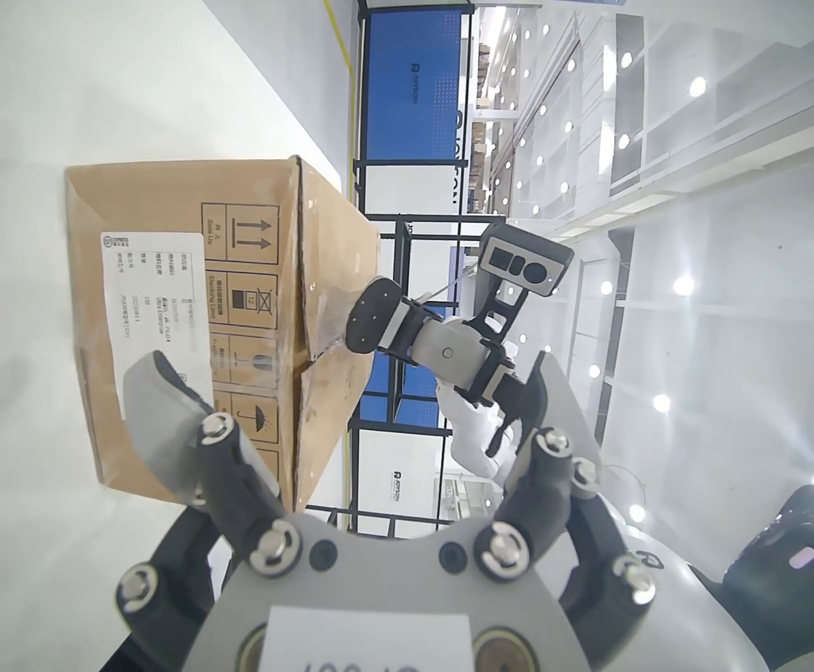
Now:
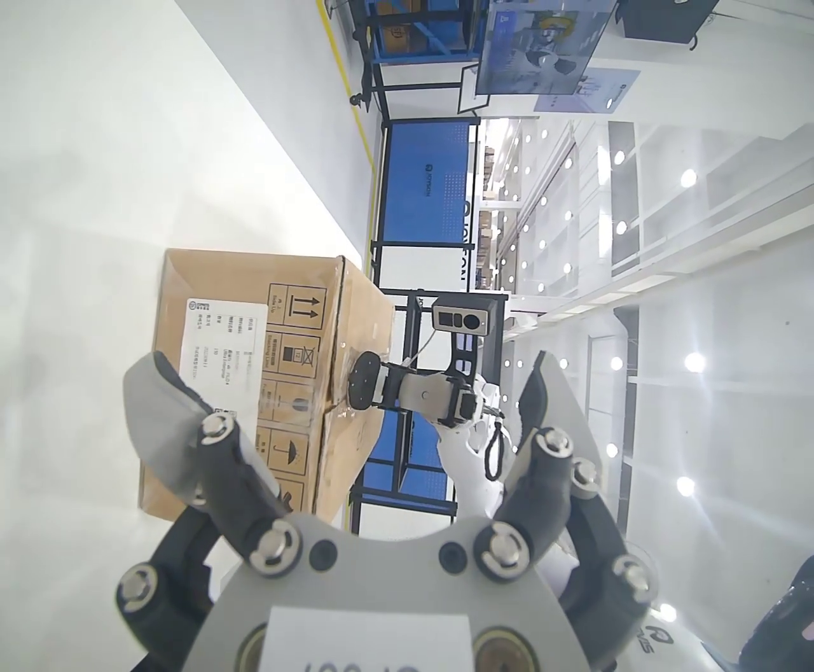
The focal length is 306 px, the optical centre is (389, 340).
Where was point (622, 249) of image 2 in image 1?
[622, 166]
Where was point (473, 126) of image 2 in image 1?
[466, 16]
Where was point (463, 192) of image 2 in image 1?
[455, 100]
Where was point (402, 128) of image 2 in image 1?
[382, 19]
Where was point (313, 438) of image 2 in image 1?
[282, 401]
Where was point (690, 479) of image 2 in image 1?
[667, 397]
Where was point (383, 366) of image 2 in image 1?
moved
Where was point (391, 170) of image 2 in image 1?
[371, 73]
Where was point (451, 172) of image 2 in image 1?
[442, 75]
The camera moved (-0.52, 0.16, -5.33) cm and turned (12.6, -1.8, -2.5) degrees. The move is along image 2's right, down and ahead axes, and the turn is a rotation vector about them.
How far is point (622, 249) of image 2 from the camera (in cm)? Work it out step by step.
In image 1: (622, 166)
Lens distortion: too large to triangulate
Depth by eye ≈ 424.0 cm
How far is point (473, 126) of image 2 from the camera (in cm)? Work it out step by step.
In image 1: (466, 16)
Lens distortion: too large to triangulate
Depth by eye ≈ 329.0 cm
